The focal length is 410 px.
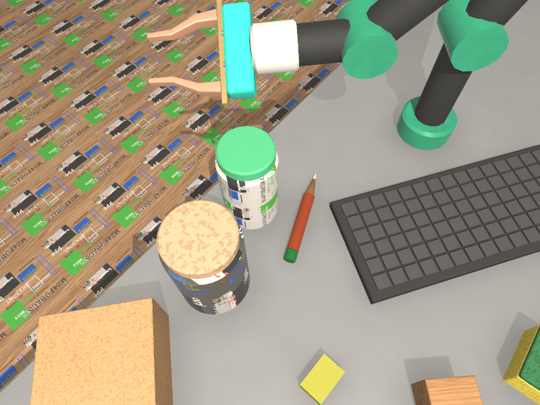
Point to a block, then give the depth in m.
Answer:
[322, 379], 0.406 m

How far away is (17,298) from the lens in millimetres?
1193

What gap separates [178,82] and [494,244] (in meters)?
0.399

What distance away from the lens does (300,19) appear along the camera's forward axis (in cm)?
177.4

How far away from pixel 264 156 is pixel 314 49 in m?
0.120

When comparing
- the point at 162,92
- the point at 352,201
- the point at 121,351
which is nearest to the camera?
the point at 121,351

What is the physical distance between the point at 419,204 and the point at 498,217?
0.092 meters

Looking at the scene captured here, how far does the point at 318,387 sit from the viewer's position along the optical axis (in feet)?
1.323

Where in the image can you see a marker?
(300, 223)

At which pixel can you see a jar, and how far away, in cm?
(248, 175), 39.8 cm

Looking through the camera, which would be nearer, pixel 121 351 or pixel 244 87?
pixel 121 351

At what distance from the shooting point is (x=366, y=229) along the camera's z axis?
1.599 feet

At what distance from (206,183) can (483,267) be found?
3.364 ft

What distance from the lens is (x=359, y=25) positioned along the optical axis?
1.311ft

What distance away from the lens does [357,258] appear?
47.0cm

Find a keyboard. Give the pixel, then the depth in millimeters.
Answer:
(443,224), 486 millimeters

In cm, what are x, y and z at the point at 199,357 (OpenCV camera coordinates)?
(-7.4, 16.3, 43.3)

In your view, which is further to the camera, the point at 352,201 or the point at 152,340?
the point at 352,201

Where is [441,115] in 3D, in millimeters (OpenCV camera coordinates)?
(216, -110, 516)

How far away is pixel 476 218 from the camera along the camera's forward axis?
0.489 m

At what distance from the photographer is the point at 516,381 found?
401 mm
